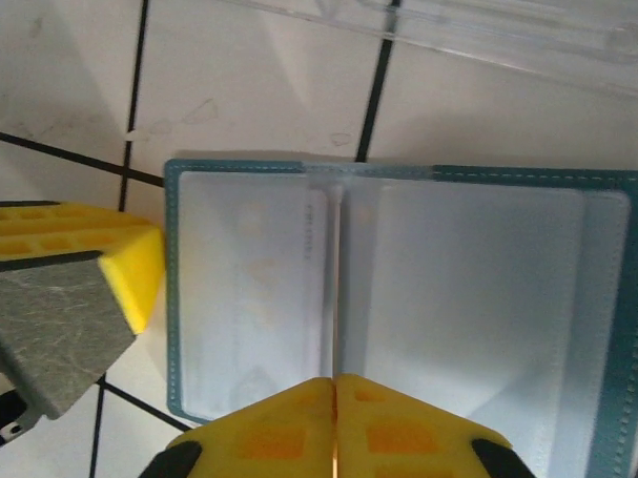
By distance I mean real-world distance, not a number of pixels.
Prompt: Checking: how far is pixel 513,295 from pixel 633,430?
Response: 4.6 cm

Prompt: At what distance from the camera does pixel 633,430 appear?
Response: 10.7 cm

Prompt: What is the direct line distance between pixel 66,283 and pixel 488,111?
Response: 13.2 cm

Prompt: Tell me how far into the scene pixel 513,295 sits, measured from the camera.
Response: 11.3 cm

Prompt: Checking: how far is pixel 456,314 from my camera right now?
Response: 11.9 cm

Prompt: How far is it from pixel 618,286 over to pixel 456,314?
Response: 4.2 cm

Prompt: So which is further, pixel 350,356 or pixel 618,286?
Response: pixel 350,356

